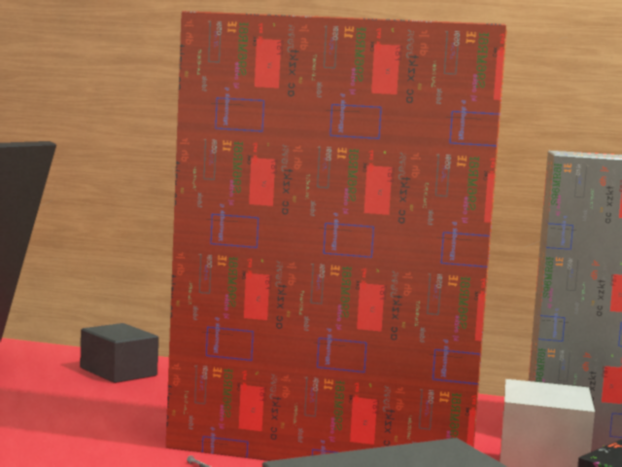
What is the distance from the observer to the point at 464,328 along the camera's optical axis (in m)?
0.633

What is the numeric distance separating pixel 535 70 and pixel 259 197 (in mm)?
484

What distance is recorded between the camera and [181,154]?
655 millimetres

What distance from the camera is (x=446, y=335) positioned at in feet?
2.087

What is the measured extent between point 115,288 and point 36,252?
0.340ft

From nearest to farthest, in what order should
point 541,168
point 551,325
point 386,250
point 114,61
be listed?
point 386,250 → point 551,325 → point 541,168 → point 114,61

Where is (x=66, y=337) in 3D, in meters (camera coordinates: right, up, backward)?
(-0.282, -0.120, -1.189)

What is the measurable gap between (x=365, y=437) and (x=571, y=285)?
0.592ft

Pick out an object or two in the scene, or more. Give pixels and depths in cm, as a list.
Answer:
- box (329, 232): 64.2 cm

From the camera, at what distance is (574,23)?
101.9 centimetres

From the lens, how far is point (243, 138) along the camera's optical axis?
25.41 inches

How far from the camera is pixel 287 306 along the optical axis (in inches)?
25.73

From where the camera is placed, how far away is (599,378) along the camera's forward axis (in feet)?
2.341

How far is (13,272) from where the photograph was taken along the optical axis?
0.873 m

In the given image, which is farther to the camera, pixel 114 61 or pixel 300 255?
pixel 114 61

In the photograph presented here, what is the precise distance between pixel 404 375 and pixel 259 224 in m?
0.132

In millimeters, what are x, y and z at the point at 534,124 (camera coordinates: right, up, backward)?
(225, 110, -1039)

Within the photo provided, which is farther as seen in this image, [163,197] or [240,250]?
[163,197]
